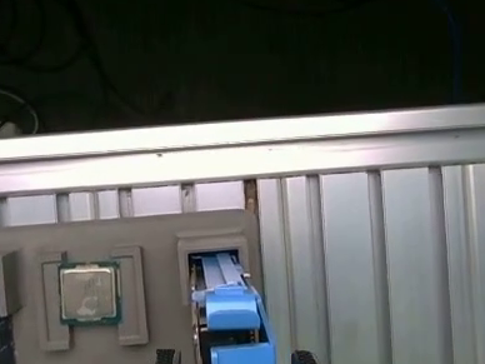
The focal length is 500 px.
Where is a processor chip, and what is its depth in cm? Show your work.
Location: (89, 285)
Opposite edges: (88, 263), (90, 323)
Size in the image = sqrt((90 - 88)^2 + (323 - 263)^2) = 60 px
Actual size ≈ 3.6 cm
Distance from the camera = focal length * actual size / size in the image = 500 * 3.6 / 60 = 30.0 cm
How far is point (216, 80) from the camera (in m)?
1.151
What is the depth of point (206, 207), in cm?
31.4
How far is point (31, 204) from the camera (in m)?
0.313
